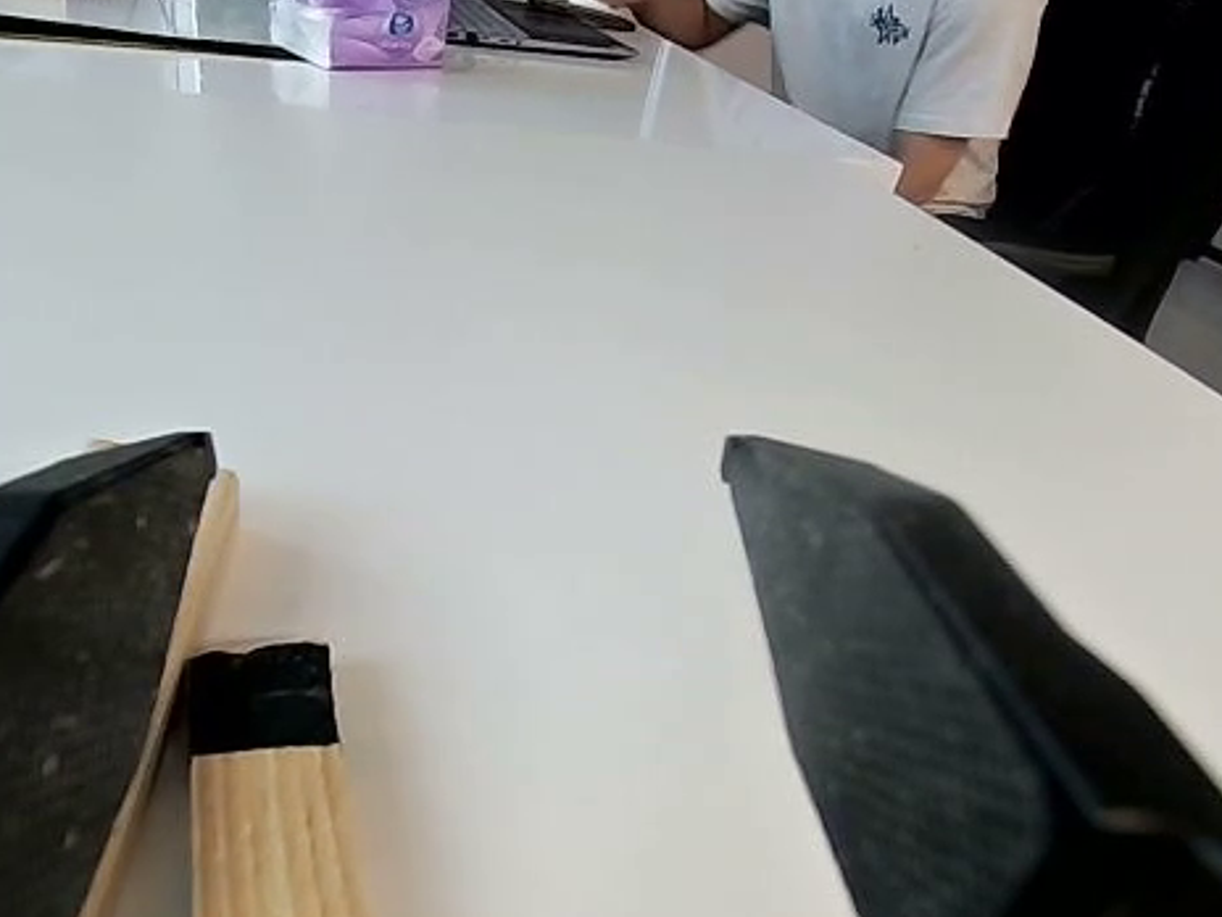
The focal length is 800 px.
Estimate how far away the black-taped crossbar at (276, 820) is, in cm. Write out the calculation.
True span ≈ 2.2 cm
Edge pixels: (191, 823), (346, 818)
Span in pixels = √((346 - 191)² + (823 - 818)²) = 155 px
Depth = focal length · true span / span in pixels = 800 · 2.2 / 155 = 11.4 cm
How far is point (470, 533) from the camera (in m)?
0.197
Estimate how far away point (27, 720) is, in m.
0.064
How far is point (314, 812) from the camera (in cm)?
11.9
